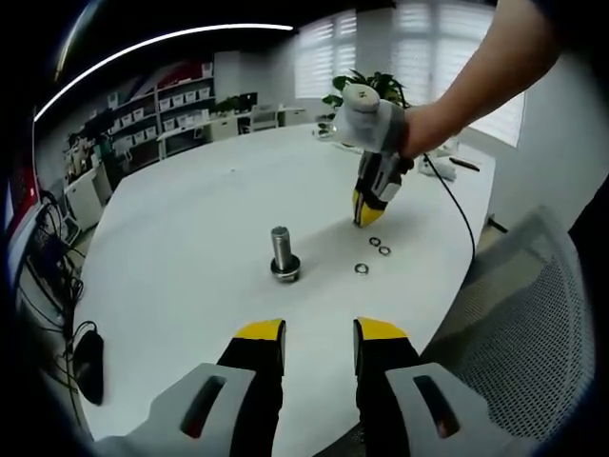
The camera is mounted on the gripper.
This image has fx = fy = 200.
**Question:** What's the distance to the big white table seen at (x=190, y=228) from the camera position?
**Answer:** 12.8 inches

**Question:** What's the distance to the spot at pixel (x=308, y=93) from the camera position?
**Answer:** 137.3 inches

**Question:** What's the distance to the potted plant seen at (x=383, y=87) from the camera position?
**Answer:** 29.2 inches

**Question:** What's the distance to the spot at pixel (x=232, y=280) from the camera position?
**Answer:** 9.5 inches

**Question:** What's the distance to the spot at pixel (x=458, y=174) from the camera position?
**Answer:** 23.5 inches

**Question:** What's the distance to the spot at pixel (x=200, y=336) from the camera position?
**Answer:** 6.9 inches

